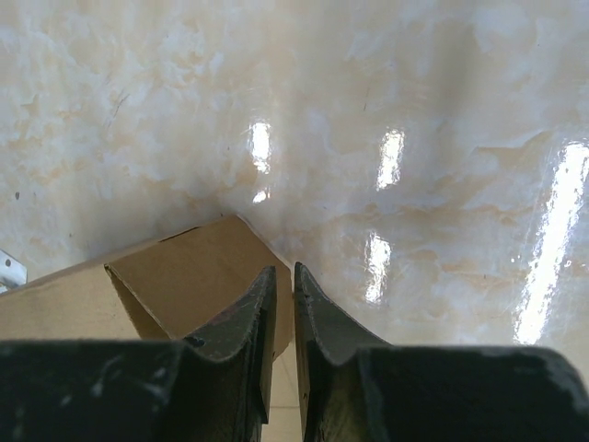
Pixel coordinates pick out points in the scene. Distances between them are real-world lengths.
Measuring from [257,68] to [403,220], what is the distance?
0.115 meters

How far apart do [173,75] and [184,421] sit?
9.09 inches

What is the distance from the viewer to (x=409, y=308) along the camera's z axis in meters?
0.196

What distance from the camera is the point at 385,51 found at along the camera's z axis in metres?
0.169

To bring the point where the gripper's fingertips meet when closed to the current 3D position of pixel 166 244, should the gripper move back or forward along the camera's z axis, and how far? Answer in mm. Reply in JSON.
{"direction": "forward", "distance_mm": 33}

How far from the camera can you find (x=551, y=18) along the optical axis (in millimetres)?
140

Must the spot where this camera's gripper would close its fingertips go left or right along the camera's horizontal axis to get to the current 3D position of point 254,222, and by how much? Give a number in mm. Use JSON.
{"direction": "left", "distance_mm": 21}

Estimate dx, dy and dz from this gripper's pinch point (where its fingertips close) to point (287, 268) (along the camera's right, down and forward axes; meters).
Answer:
(-0.001, 0.007, 0.075)

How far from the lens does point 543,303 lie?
166 millimetres

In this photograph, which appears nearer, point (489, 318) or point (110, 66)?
point (489, 318)

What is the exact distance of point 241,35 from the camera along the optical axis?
0.199 metres

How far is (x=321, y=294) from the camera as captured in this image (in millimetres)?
110

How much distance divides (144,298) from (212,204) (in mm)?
95

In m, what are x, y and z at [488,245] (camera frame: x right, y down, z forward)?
(0.092, 0.010, 0.170)

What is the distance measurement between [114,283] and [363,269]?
126 millimetres

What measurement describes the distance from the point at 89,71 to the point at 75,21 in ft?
0.110

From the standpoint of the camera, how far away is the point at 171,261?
0.177 m

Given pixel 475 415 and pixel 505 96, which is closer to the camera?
pixel 475 415

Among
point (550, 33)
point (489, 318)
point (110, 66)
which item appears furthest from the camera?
point (110, 66)

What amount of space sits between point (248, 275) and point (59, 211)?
0.218 m

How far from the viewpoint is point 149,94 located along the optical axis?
238mm

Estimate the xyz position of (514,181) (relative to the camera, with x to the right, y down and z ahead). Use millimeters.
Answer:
(98, -19, 159)

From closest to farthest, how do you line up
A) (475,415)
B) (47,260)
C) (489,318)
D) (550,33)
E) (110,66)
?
(475,415)
(550,33)
(489,318)
(110,66)
(47,260)

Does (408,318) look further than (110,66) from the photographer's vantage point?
No

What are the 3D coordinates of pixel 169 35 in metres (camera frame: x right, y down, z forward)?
(-0.077, -0.116, 0.220)

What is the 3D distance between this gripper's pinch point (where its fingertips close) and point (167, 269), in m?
0.061

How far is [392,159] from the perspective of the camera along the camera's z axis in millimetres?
180
